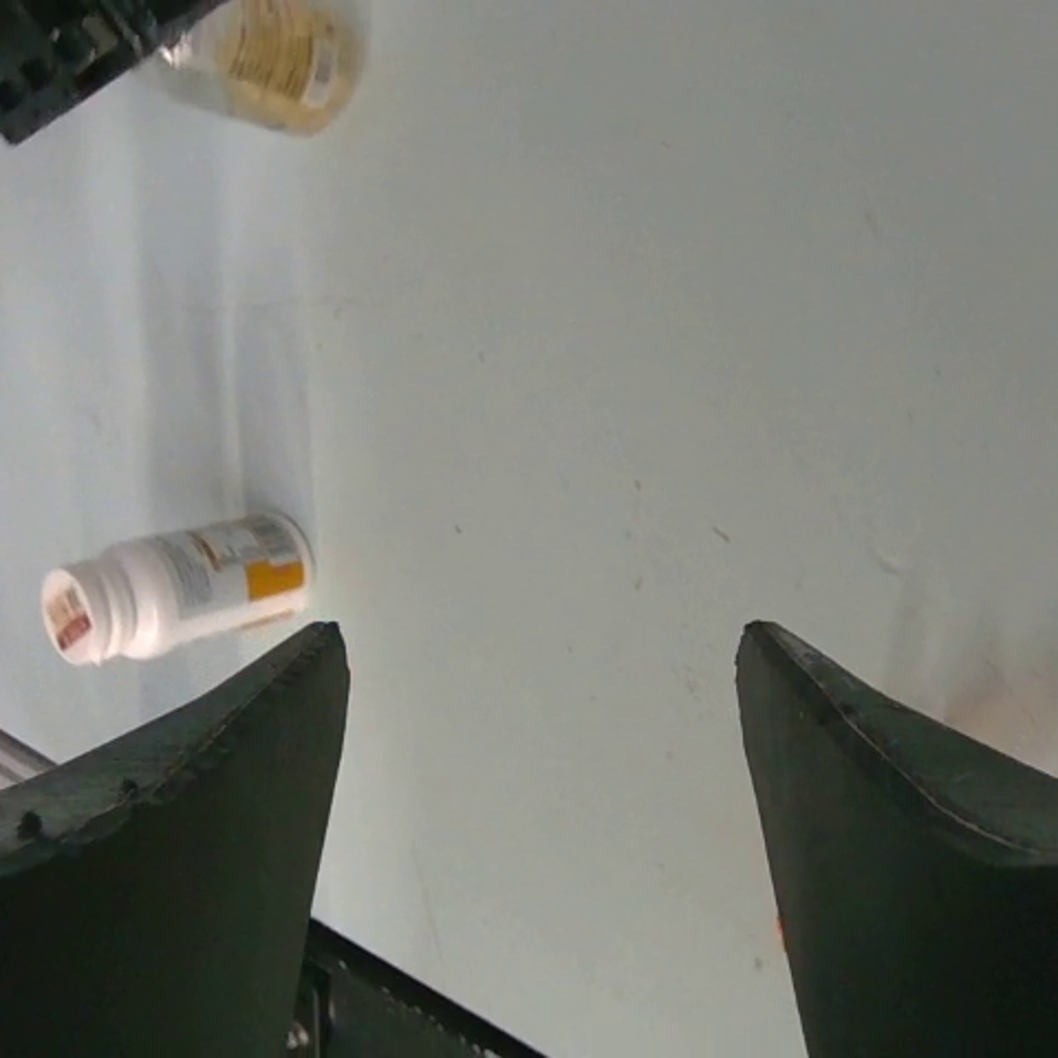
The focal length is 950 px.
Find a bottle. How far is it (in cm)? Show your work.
Pixel: (184, 585)
Edges: (48, 627), (307, 548)
Apparent size = √((307 - 48)² + (627 - 548)²) = 271 px
True size ≈ 11.0 cm
Depth = focal length × true size / apparent size = 950 × 11.0 / 271 = 38.6 cm
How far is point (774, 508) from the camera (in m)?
0.30
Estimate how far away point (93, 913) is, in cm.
6.6
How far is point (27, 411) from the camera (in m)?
0.57
